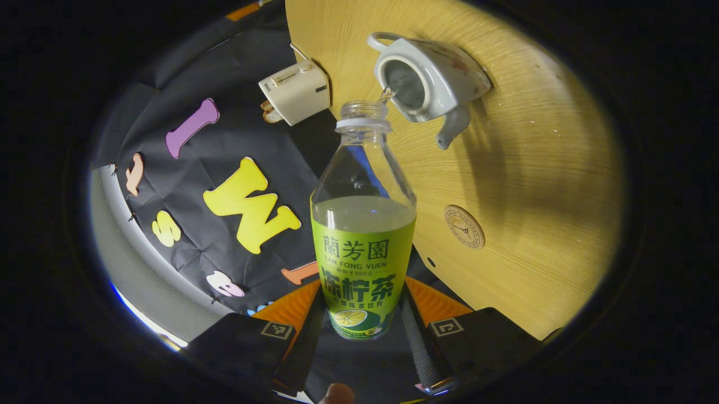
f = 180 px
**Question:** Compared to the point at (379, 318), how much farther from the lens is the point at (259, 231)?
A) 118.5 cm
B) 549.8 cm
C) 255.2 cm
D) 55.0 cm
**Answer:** D

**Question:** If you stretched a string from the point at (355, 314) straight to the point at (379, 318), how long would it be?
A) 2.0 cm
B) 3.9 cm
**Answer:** A

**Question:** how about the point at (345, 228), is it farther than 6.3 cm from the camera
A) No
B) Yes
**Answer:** B

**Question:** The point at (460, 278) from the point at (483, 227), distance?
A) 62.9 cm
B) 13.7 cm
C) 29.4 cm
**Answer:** C

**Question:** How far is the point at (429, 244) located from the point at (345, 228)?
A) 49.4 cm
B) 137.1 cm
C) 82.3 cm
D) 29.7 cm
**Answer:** A

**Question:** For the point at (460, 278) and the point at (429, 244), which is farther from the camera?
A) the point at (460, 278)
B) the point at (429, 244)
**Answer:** B

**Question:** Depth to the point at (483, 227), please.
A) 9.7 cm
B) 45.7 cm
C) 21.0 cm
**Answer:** C

